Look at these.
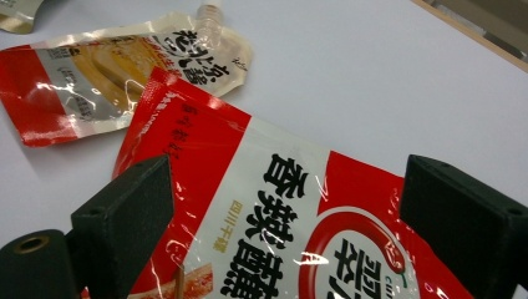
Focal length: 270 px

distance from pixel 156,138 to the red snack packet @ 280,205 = 74 mm
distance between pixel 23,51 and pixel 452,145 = 297 mm
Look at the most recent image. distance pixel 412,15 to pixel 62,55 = 375 mm
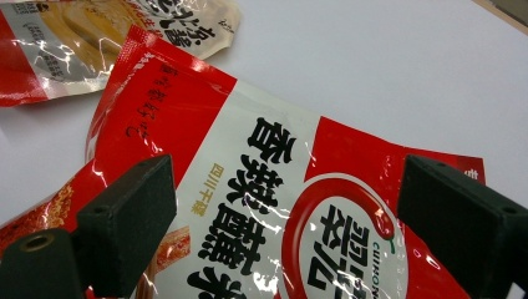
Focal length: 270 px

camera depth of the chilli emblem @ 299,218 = 134 mm
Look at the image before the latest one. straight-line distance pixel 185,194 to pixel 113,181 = 52 mm
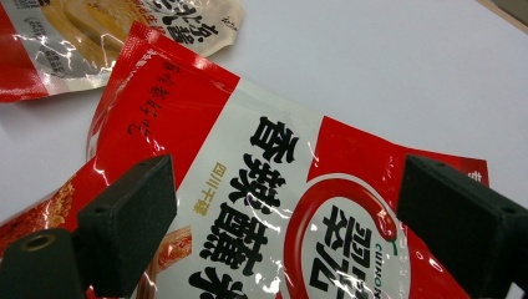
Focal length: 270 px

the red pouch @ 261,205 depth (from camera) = 131 mm
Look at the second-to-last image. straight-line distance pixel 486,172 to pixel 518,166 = 32 mm
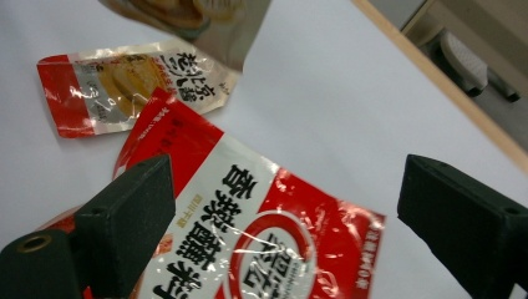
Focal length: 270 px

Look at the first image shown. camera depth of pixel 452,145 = 216 mm
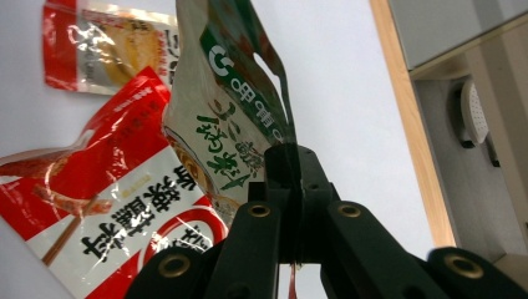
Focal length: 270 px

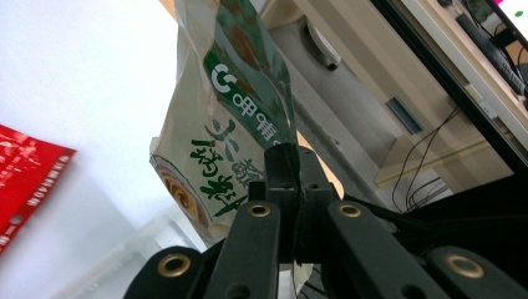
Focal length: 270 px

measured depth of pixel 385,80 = 1291 mm
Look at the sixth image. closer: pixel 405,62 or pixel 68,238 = pixel 68,238
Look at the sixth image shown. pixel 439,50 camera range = 1088 mm
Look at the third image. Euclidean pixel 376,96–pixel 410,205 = 127 mm
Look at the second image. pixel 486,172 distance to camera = 183 mm
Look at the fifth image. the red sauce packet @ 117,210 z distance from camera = 216 mm
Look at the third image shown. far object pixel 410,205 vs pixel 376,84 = pixel 376,84
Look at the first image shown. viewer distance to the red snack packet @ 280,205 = 148 mm
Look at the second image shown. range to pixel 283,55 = 200 mm
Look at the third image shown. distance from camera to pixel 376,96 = 196 mm
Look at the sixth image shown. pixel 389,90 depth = 1301 mm
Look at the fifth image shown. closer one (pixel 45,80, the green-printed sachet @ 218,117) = the green-printed sachet @ 218,117
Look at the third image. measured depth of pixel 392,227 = 142 mm
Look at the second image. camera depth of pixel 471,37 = 274 mm
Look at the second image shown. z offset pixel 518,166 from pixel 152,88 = 58 mm
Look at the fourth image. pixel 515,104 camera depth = 1680 mm
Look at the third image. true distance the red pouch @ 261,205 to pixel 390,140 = 102 mm
